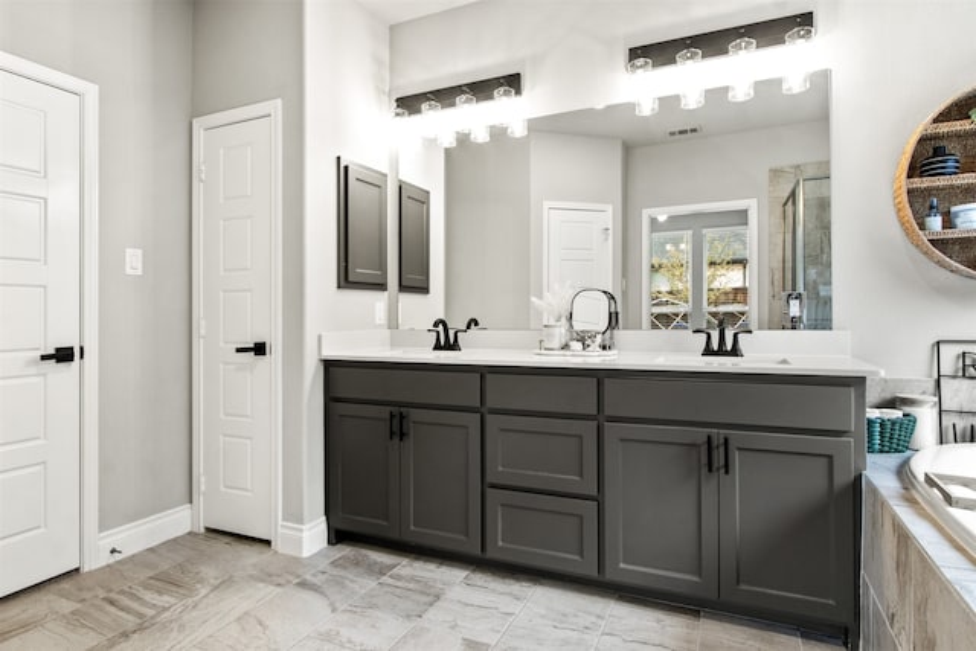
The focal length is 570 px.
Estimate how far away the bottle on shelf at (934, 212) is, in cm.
214.8
